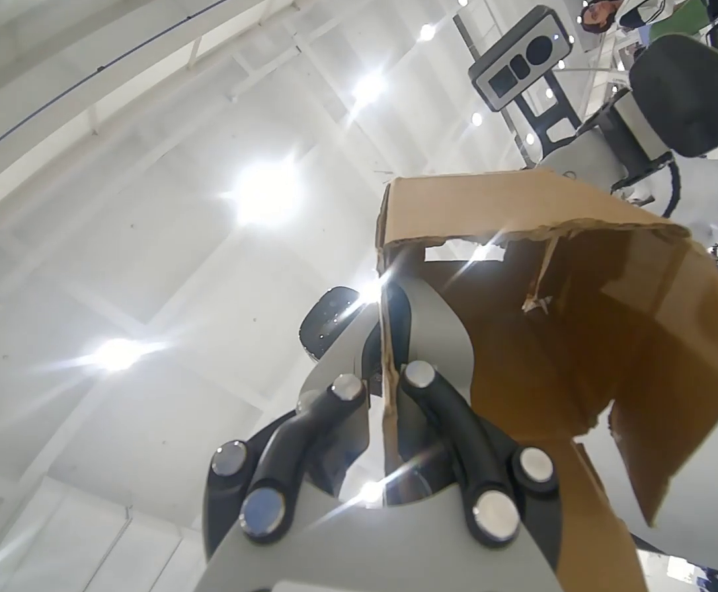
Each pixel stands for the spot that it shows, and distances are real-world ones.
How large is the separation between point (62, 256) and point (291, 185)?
2588 millimetres

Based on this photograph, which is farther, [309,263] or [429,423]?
[309,263]

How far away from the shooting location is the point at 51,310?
3.33 meters

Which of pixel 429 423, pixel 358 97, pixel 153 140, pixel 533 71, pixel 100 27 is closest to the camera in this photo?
pixel 429 423

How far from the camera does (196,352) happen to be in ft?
12.33

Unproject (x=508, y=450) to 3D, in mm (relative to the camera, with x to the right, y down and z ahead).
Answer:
(37, 38, 74)

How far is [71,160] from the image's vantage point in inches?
124.20

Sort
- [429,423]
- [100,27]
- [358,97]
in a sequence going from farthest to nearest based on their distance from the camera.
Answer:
1. [358,97]
2. [100,27]
3. [429,423]

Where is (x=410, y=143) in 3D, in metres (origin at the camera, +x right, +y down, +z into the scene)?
(0.780, -2.155, 4.437)

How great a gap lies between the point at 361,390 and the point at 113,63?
4.20 meters

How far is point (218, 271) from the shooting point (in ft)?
12.40

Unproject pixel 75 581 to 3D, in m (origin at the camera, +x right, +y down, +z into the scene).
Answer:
(-3.330, 3.314, 3.357)

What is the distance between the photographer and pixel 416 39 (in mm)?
4472

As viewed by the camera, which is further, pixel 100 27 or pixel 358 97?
pixel 358 97

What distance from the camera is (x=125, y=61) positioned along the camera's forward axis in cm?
290.7

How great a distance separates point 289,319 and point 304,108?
8.728 ft

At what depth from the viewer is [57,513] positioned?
346.6 cm

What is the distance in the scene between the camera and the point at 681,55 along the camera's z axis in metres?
0.13

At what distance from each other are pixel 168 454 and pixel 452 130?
5879 mm

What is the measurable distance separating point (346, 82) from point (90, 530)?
21.230 feet

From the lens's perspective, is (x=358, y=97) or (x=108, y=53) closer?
(x=108, y=53)

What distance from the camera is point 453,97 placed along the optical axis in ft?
15.32

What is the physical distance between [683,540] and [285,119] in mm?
4537
